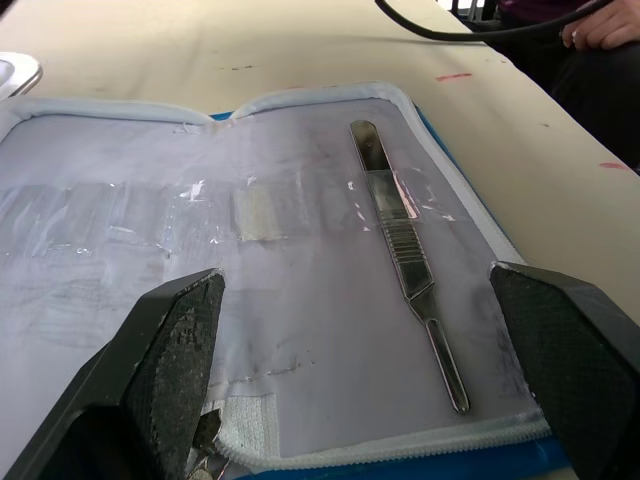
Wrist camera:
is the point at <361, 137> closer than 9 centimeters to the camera no
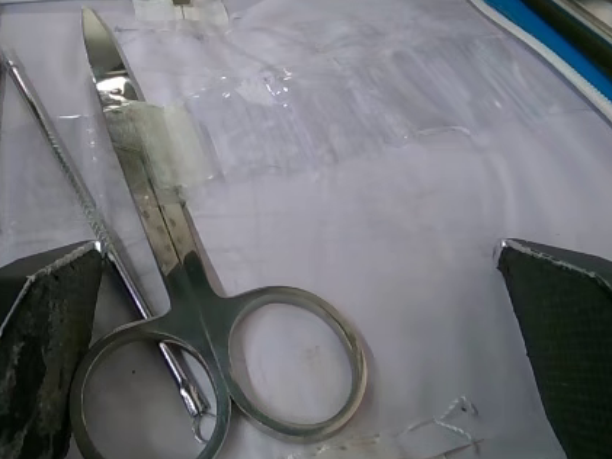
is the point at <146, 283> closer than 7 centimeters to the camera no
